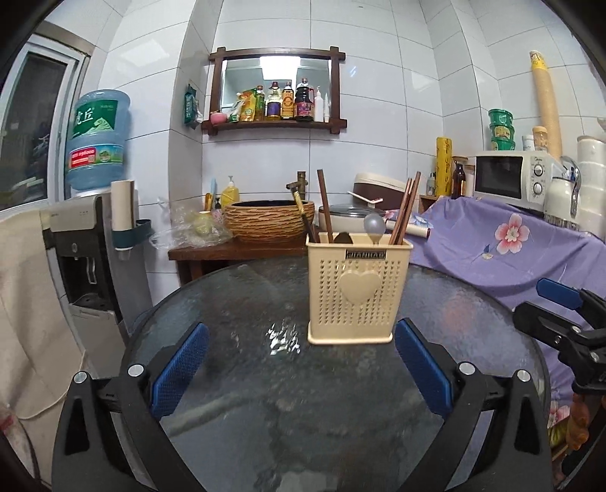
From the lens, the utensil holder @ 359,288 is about 29.9 cm away.
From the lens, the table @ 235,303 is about 45.2 cm away.
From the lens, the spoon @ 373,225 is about 34.2 cm away.
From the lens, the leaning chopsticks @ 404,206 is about 33.4 cm away.
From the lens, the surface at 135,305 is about 75.1 cm away.
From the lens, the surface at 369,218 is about 34.8 cm away.
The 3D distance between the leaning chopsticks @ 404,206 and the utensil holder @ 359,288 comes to 15.1 cm.
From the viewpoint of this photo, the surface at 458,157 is 99.2 cm away.
